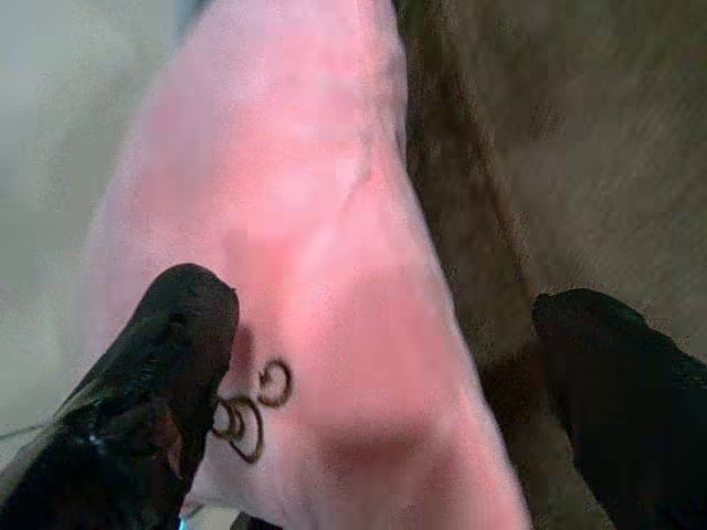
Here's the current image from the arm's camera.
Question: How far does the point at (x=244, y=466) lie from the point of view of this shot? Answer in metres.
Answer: 0.115

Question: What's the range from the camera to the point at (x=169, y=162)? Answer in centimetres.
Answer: 16.7

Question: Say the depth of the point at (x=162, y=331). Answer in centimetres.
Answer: 7.3

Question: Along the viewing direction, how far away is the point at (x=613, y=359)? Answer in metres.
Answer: 0.078

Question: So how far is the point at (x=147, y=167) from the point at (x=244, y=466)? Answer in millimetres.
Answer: 121

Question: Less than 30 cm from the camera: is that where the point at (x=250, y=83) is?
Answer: yes

